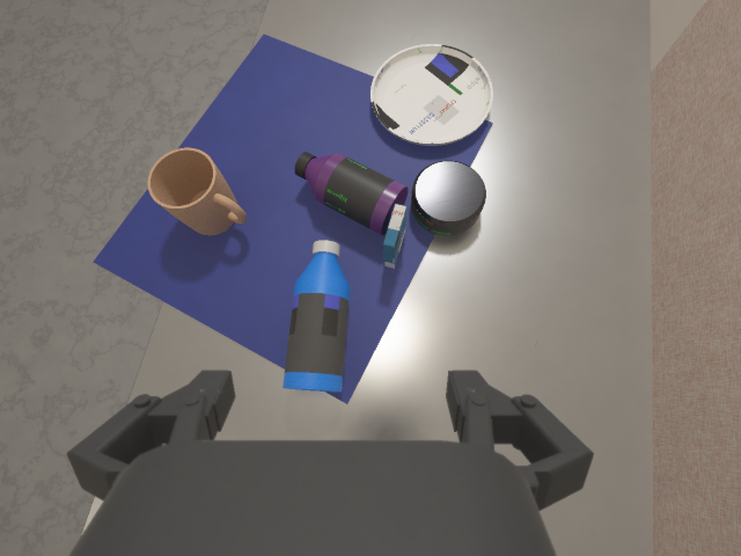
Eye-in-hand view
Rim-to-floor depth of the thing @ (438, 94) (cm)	1.4 cm
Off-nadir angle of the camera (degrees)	18°
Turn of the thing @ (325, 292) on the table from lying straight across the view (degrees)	86°
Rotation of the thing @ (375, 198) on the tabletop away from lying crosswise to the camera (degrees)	31°
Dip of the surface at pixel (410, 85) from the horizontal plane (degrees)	0°
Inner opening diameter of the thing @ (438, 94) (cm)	15.1 cm
